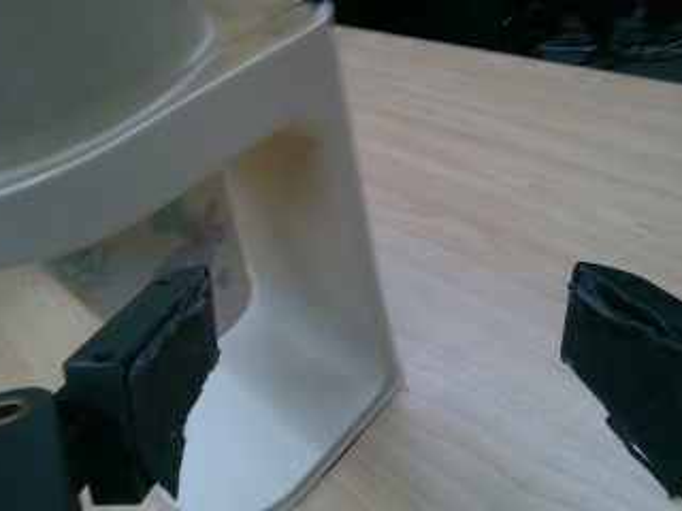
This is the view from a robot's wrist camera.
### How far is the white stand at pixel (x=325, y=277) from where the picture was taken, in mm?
210mm

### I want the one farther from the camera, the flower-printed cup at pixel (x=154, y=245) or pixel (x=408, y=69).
pixel (x=408, y=69)

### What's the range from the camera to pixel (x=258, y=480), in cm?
21.3cm

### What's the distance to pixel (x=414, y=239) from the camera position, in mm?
312mm

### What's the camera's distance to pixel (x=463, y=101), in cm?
41.9cm

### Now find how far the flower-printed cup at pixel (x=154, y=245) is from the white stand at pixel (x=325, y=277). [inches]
3.5in

